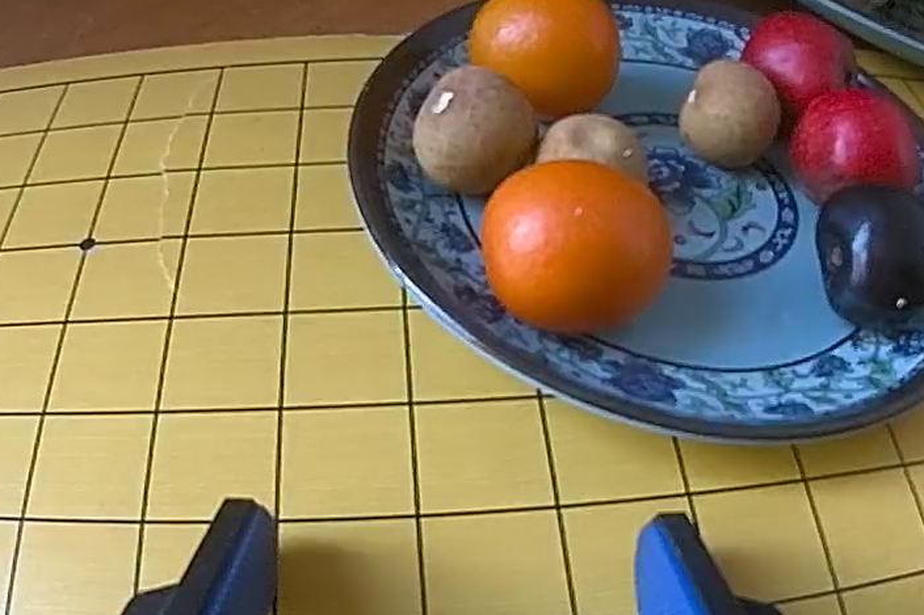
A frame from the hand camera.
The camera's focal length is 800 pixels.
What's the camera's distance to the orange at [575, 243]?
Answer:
It's about 13.0 centimetres away.
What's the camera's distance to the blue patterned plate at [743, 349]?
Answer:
It's about 14.8 centimetres away.
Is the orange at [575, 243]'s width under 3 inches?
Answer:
Yes.
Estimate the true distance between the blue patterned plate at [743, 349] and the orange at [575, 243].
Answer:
approx 4.5 centimetres
